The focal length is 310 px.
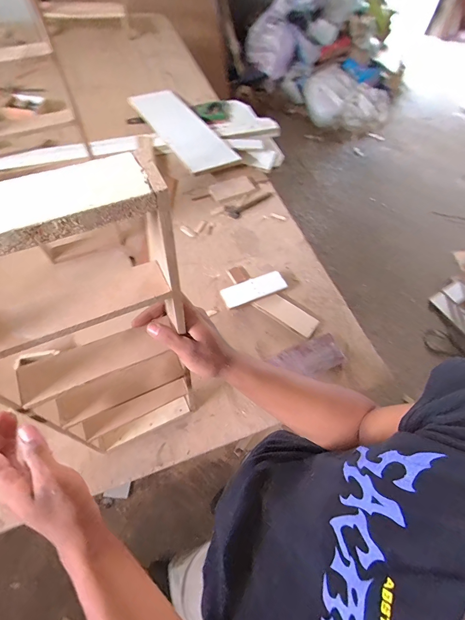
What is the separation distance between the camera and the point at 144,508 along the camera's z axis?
1.294m

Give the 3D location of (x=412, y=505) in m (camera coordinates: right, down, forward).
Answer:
(0.133, 0.144, 0.231)

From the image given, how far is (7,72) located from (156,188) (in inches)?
75.08

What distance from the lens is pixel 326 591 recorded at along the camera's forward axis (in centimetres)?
25.8

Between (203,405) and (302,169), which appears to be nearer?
(203,405)

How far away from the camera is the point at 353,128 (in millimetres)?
2454

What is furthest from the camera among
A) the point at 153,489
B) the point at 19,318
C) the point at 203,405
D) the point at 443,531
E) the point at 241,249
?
the point at 153,489

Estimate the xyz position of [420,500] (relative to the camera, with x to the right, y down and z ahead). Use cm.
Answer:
(13.7, 13.9, 22.8)

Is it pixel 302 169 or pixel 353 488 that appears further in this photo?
pixel 302 169

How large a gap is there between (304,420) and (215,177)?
0.965 metres

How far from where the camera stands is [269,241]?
1016mm

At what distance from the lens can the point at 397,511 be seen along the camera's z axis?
0.777 feet

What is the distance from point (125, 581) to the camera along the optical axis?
313 mm

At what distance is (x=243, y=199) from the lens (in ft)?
3.635

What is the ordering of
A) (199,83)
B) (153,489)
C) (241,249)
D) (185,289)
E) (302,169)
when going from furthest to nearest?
(302,169) > (199,83) > (153,489) > (241,249) > (185,289)

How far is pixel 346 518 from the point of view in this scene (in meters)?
0.272

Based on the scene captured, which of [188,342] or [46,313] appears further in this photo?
[188,342]

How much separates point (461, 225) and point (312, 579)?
7.670 feet

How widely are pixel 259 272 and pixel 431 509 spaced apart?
77.8 centimetres

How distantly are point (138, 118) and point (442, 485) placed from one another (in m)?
1.538

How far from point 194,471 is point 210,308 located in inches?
32.38

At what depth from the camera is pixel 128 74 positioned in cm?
138.7

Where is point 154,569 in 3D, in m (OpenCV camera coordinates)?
(-0.279, 0.923, 1.118)
